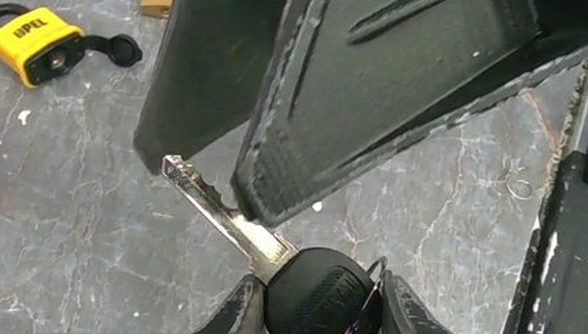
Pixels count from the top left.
How much farther pixel x=193, y=235 is than pixel x=171, y=19 from the camera: 21.2 centimetres.
Pixel x=425, y=272 appears at a camera distance of 39.7 centimetres.
Of pixel x=157, y=254 and pixel x=329, y=63, the one sitting further away is pixel x=157, y=254.
Between pixel x=125, y=123 and pixel x=342, y=179, the one that comes first in depth is pixel x=342, y=179.
Going straight from pixel x=171, y=19 to pixel x=425, y=272 covers 27.9 centimetres.
